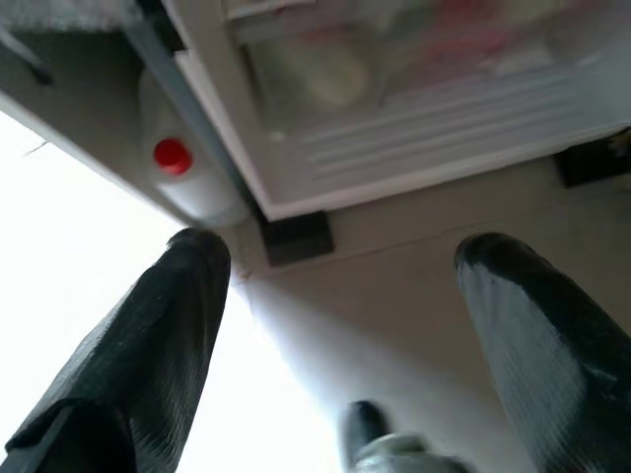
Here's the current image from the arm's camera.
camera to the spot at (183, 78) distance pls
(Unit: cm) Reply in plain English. The z-distance from the camera to the spot at (183, 78) is 25.4 centimetres.
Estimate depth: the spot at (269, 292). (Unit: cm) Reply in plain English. The distance between the lens and the spot at (269, 292) is 67.3 centimetres.
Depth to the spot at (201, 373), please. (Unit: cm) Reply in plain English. The depth of the spot at (201, 373) is 8.0 centimetres.
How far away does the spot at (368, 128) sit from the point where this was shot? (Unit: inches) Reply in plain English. The spot at (368, 128) lies at roughly 24.4 inches from the camera.
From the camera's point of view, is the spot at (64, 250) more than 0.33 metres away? yes
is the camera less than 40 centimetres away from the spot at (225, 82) yes
